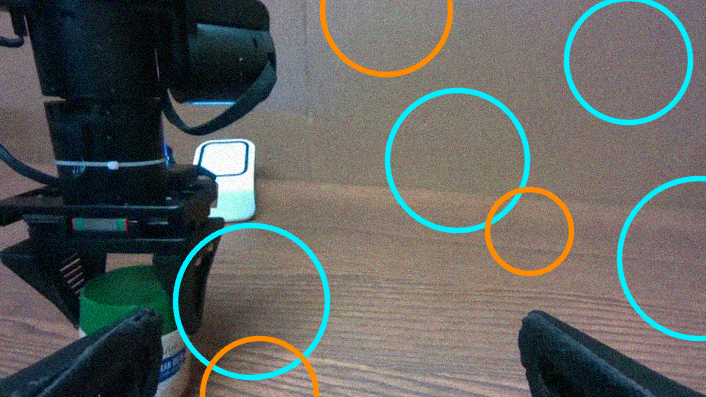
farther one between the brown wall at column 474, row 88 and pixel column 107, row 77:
the brown wall at column 474, row 88
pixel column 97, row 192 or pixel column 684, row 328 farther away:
pixel column 684, row 328
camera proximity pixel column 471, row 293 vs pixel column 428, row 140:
pixel column 471, row 293
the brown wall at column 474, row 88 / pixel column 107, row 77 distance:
0.496 m
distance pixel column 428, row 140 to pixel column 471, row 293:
0.289 m
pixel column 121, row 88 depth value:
0.189 m
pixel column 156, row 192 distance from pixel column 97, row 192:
0.029 m
